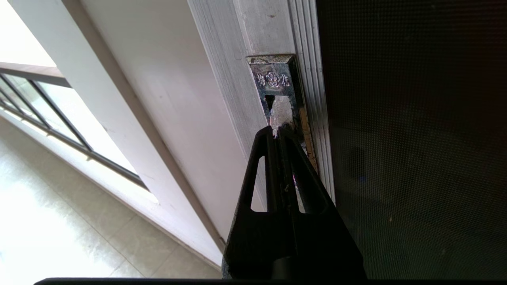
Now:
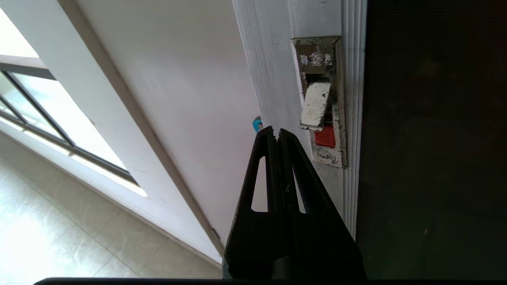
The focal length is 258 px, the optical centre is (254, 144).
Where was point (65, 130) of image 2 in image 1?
[83, 135]
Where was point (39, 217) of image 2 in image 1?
[58, 219]
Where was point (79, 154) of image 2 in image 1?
[96, 159]
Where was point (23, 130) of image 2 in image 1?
[47, 134]
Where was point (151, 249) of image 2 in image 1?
[162, 254]
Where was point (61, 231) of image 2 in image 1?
[78, 233]
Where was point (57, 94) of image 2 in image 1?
[74, 102]
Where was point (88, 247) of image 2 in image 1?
[103, 250]
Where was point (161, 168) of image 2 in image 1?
[169, 175]
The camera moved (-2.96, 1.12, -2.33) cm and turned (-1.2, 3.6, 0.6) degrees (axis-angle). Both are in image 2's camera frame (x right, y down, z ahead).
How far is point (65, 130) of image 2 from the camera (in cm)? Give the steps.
In image 1: (83, 135)
Lens distortion: small
Without the rotation = (83, 135) rotated by (1.2, -3.6, -0.6) degrees = (58, 131)
Shift in x = 58 − 65 = -7 px, too small to triangulate
Estimated depth ≈ 187.4 cm
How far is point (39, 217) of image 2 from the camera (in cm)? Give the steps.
In image 1: (58, 219)
Lens distortion: small
Without the rotation = (58, 219) rotated by (1.2, -3.6, -0.6) degrees = (33, 219)
Shift in x = 33 − 39 = -6 px, too small to triangulate
Estimated depth ≈ 233.0 cm
